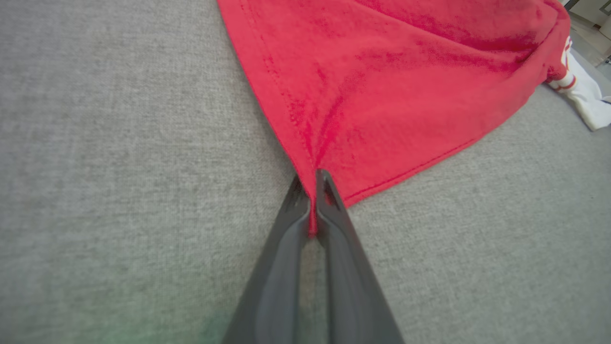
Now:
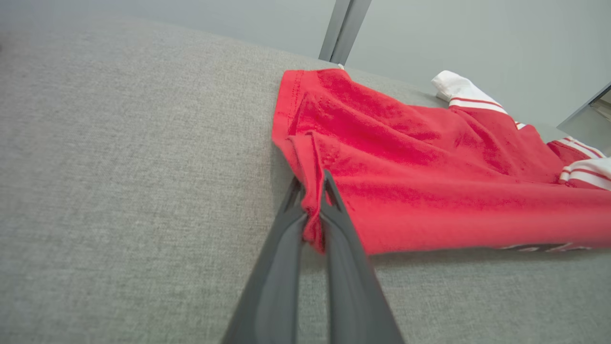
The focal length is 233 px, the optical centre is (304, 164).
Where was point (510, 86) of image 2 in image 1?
out of view
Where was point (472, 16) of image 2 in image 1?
out of view
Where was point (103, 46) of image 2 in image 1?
out of view
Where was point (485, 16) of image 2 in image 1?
out of view
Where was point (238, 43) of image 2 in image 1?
out of view
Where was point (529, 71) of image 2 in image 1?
out of view
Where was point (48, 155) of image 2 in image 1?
out of view
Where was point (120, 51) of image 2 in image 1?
out of view
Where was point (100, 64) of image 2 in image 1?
out of view
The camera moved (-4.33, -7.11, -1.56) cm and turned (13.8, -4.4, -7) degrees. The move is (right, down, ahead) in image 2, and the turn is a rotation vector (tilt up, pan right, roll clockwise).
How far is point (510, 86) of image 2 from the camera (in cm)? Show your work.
Same point in image 1: out of view, so can't triangulate
Depth ≈ 72.4 cm
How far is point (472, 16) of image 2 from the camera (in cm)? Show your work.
Same point in image 1: out of view, so can't triangulate
Depth ≈ 55.3 cm
